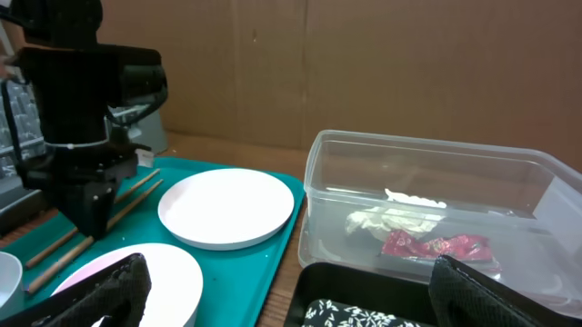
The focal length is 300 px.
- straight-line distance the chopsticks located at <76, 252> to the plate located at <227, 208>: 0.184 m
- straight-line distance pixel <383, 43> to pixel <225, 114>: 0.359 m
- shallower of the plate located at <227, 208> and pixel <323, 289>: pixel <323, 289>
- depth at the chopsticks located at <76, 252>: 0.334 m
